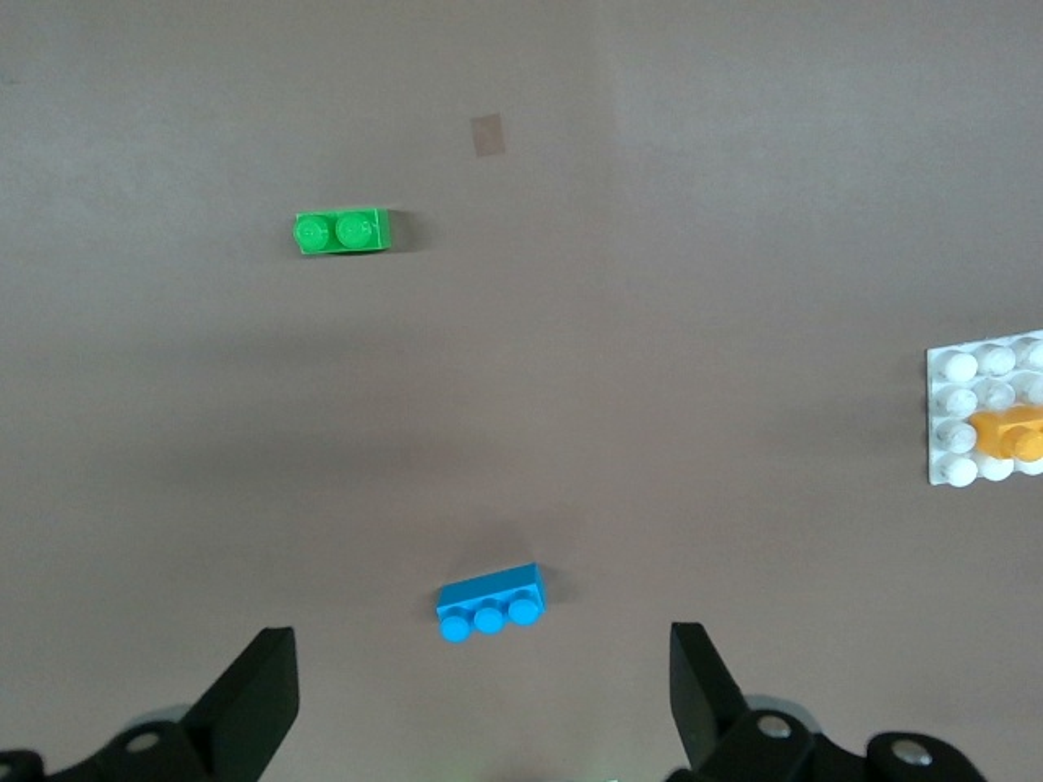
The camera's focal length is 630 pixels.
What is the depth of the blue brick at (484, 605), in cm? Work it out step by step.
Actual size ≈ 9.7 cm
Opposite edges: (439, 617), (543, 590)
Size in pixels = √((543 - 439)² + (617 - 590)²) = 107 px
Distance from the camera = focal length · actual size / size in pixels = 630 · 9.7 / 107 = 57.1 cm
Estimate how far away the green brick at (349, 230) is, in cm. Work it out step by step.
Actual size ≈ 6.9 cm
Opposite edges: (294, 233), (388, 228)
Size in pixels = √((388 - 294)² + (233 - 228)²) = 94 px
Distance from the camera = focal length · actual size / size in pixels = 630 · 6.9 / 94 = 46.2 cm
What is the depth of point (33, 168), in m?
0.50
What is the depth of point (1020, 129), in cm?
49.3
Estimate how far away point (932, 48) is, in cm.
47.8
